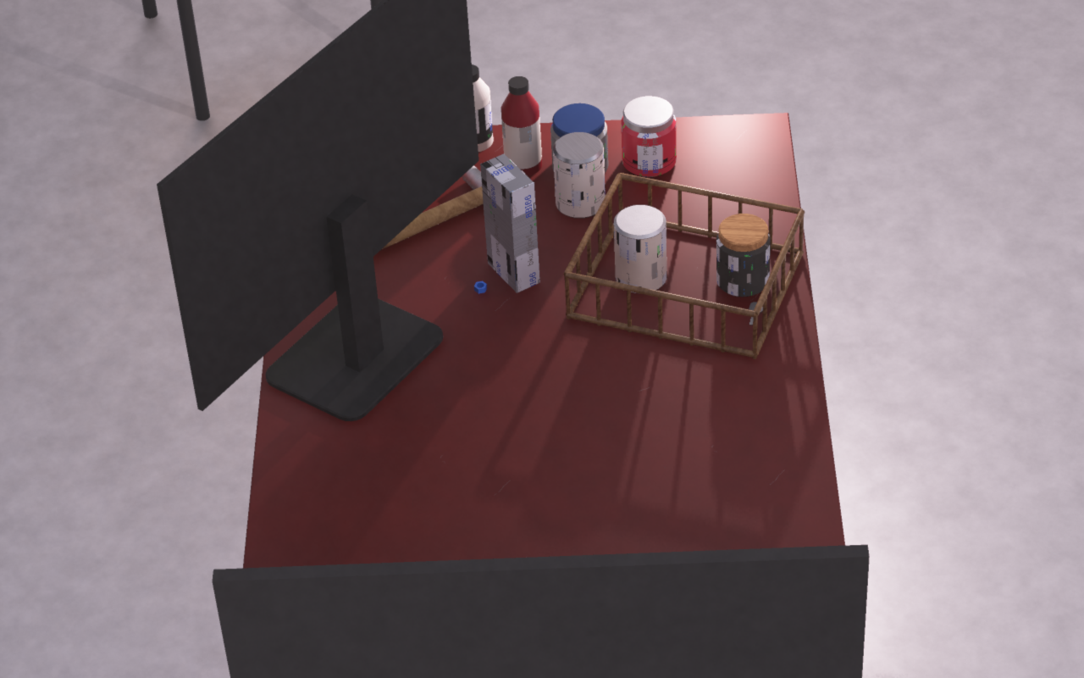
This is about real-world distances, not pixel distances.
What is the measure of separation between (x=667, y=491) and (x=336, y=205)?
57.9 cm

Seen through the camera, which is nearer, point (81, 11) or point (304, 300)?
point (304, 300)

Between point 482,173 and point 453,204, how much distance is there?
0.192 metres

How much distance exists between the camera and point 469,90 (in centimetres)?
365.9

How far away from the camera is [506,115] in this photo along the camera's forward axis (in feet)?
12.763

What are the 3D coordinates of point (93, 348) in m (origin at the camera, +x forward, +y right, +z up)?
(4.689, -0.802, -0.017)

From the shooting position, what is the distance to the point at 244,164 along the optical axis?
3.270 m

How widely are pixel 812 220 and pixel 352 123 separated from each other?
160.8cm

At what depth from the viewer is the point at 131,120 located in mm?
5177

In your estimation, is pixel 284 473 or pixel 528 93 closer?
pixel 284 473

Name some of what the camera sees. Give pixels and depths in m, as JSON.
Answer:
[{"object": "can", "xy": [578, 175], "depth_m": 3.819}]

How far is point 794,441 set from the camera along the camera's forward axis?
351.7 centimetres

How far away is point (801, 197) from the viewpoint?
16.119 ft

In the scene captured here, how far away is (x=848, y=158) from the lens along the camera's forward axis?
16.379 feet

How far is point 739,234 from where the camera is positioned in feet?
12.082

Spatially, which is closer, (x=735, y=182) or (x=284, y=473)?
(x=284, y=473)

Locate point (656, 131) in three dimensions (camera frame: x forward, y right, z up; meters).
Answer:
(3.884, 0.170, 0.307)

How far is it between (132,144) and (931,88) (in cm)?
156.6
